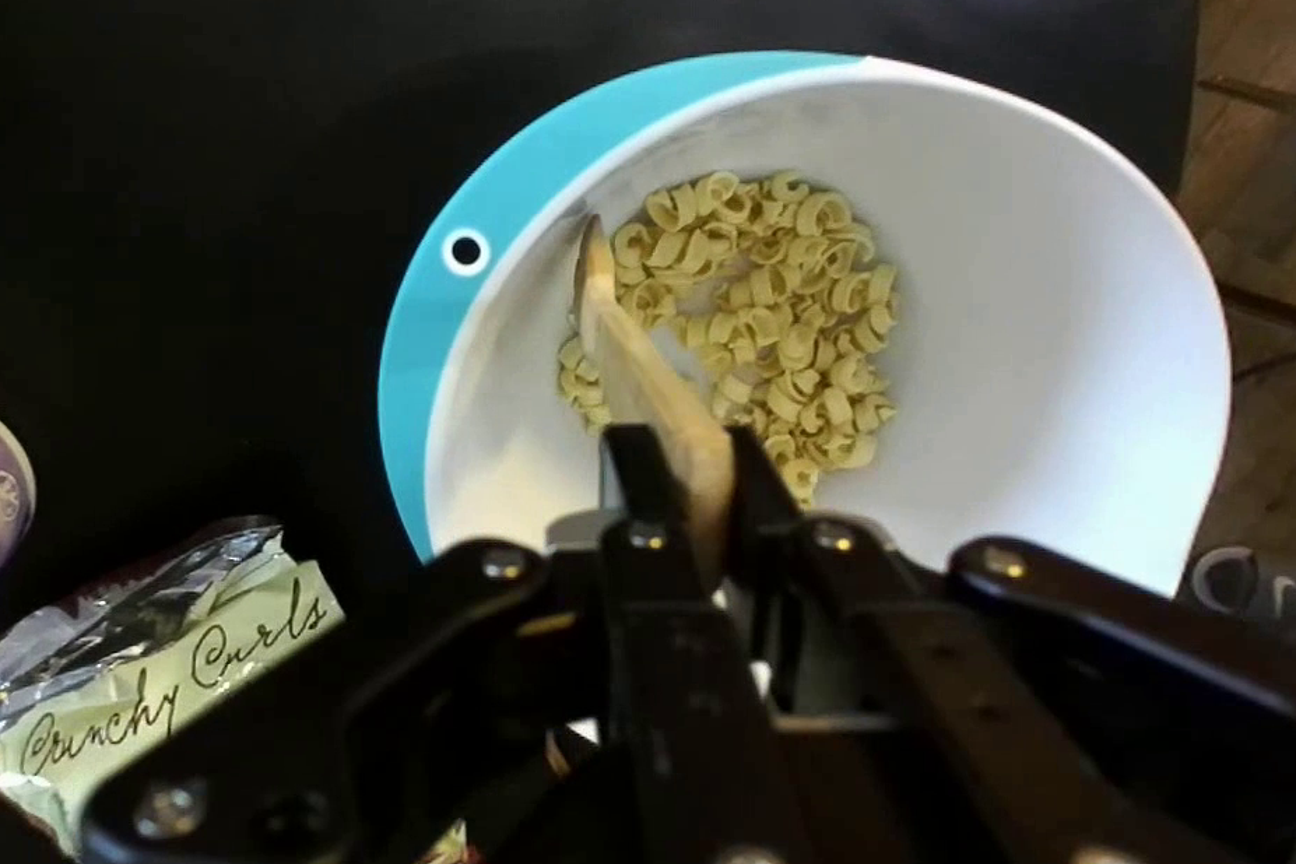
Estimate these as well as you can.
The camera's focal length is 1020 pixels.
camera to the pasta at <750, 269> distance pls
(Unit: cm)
48.7 centimetres
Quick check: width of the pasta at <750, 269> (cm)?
10.0 centimetres
